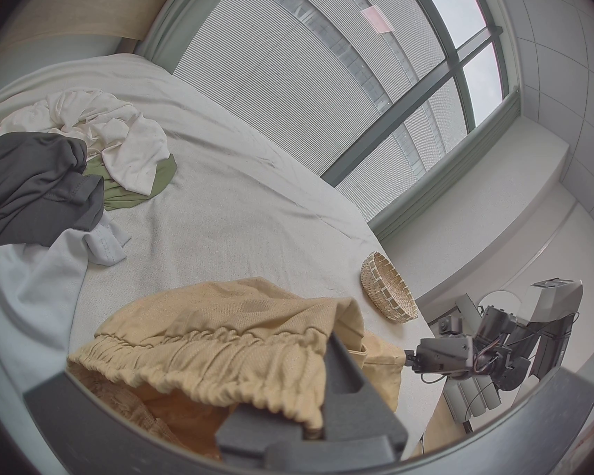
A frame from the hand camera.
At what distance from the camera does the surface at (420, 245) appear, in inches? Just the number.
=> 66.6
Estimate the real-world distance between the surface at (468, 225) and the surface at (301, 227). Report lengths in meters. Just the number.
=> 1.911
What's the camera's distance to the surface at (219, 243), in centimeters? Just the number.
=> 28.5
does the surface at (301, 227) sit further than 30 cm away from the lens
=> Yes.
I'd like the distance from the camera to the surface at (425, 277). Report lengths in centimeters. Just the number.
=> 158.8
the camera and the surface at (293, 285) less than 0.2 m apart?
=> No.
